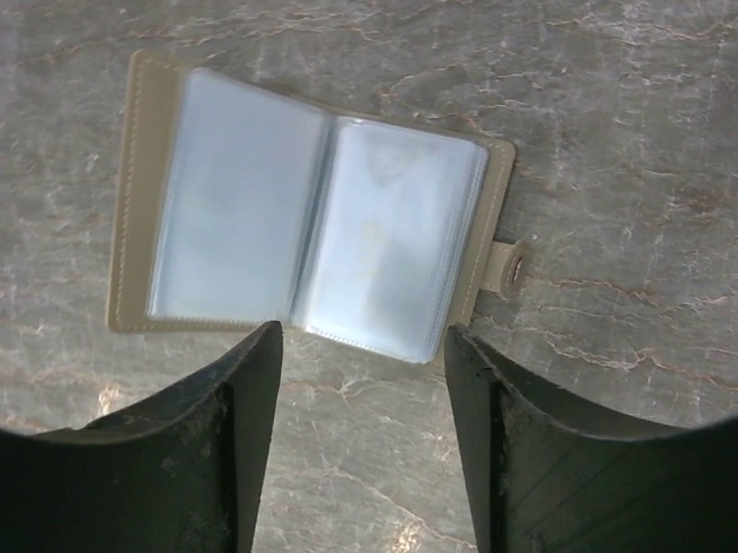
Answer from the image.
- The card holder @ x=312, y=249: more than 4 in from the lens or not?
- Yes.
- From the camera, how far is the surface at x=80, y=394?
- 0.261 m.
